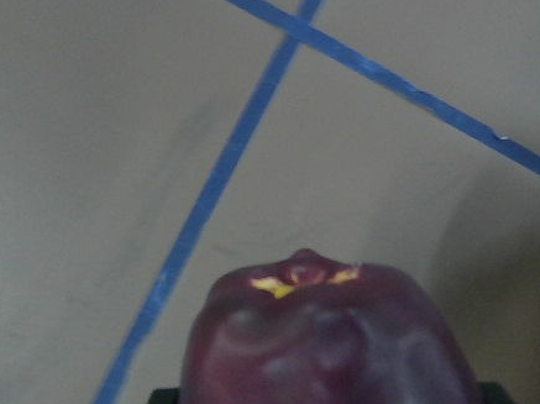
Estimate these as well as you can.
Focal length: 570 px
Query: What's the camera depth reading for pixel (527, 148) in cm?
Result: 31.9 centimetres
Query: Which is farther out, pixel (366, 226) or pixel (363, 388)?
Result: pixel (366, 226)
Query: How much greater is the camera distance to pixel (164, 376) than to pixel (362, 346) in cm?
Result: 14.4 centimetres
